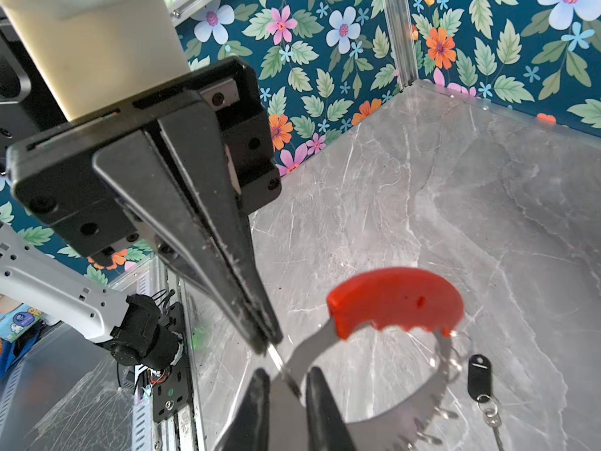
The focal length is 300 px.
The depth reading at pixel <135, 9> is 9.2 cm.
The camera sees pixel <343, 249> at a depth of 54.0 cm.
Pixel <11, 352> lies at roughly 71.5 cm from the camera.
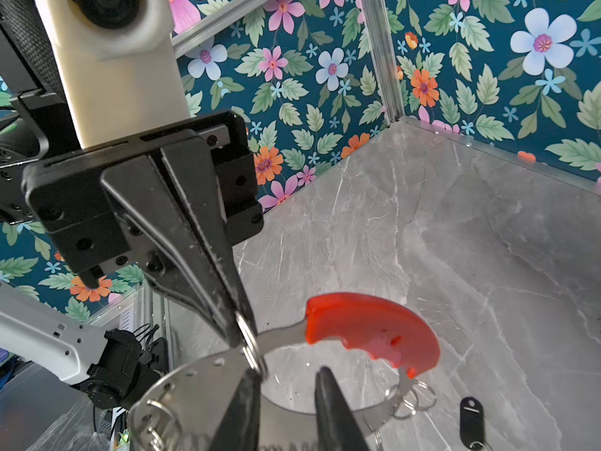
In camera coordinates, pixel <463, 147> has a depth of 62.6 cm.
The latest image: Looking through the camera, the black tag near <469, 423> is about 34.6 cm away.
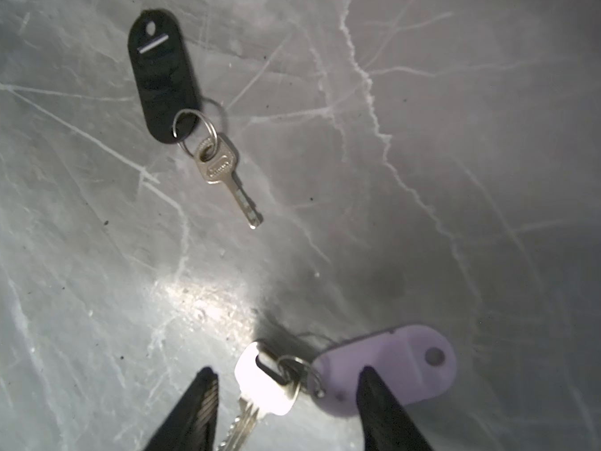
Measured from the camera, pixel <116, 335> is 12.9 cm away.
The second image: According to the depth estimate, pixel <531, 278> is 41.8 cm from the camera.
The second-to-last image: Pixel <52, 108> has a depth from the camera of 16.6 cm.
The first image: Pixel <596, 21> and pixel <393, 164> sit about 32.4 cm from each other.
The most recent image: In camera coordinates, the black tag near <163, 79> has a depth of 10.8 cm.
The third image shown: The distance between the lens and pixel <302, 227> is 10.6 cm.
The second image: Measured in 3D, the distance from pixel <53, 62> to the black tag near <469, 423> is 46.5 cm.
